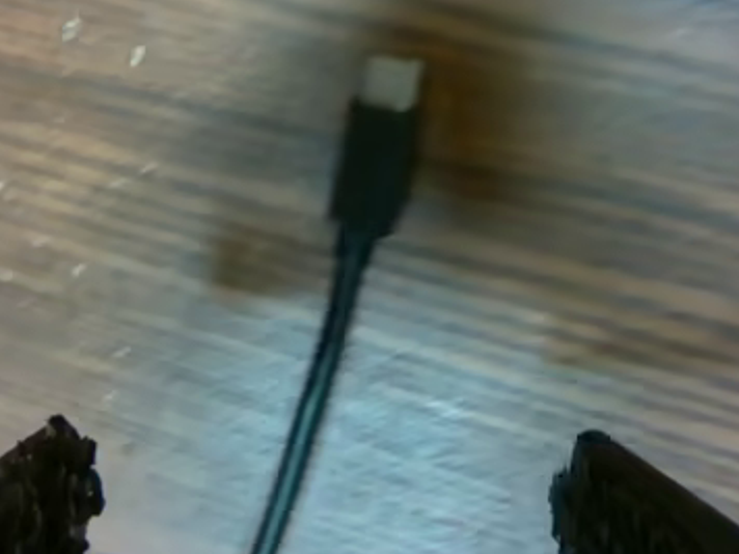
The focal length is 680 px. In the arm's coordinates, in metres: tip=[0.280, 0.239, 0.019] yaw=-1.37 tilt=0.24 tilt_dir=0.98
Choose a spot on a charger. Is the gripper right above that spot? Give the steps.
Charger: at (370, 169)
Going straight down, the gripper lands at: (365, 370)
Gap right in the image ~ 0.002 m
Gap up in the image ~ 0.037 m
Image right, in the arm's axes = (cos(yaw), sin(yaw)) = (cos(-1.37), sin(-1.37)) = (0.199, -0.980)
Image up, in the arm's axes = (-sin(yaw), cos(yaw)) = (0.980, 0.199)
Move = gap right * image right + gap up * image up = 0.002 * (0.199, -0.980) + 0.037 * (0.980, 0.199) = (0.037, 0.005) m
Goal = tip + move = (0.280, 0.239) + (0.037, 0.005) = (0.317, 0.244) m
Distance to move = sqrt(0.037**2 + 0.005**2) = 0.037 m
Lined up (within 0.02 m)? 0.037 >= 0.02, so no
